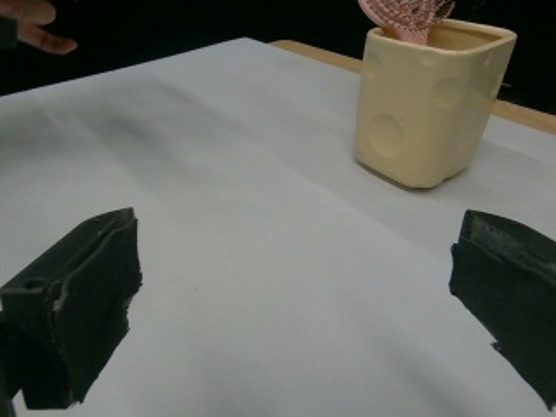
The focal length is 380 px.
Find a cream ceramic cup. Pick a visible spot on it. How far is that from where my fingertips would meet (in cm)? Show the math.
Where the fingertips would meet: pixel (286, 230), depth ≈ 11.2 cm
Cream ceramic cup: pixel (430, 87), depth ≈ 24.7 cm
Forward = object depth − fingertip depth = 24.7 − 11.2 = 13.5 cm
Right of the fingertips ≈ 10.5 cm
Down from the fingertips ≈ -8.6 cm
Total distance = √(forward² + right² + down²) = √(13.5² + 10.5² + (-8.6)²) = 19.1 cm
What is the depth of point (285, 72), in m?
0.531
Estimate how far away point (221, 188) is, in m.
0.316
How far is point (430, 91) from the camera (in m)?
0.248
